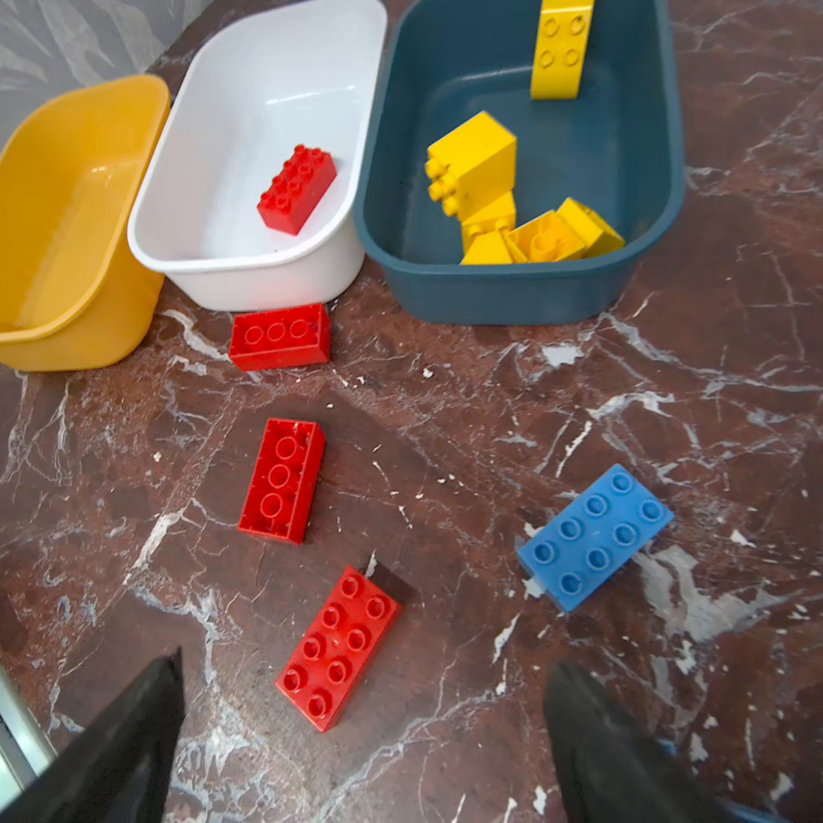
- Should the operator aim the camera further right or left to push the blue brick at 614,518 out of the frame sooner?
= left
- If this picture were projected onto a translucent screen, which side would the yellow brick at 555,44 be on for someone watching from behind it: right or left?
= left
- If the image were rotated 180 degrees, which side of the blue brick at 614,518 would the red lego at 330,658 be on, right or left?
= right
- Is the yellow brick at 555,44's center x pixel coordinate greater than the red lego at 330,658's?
= yes
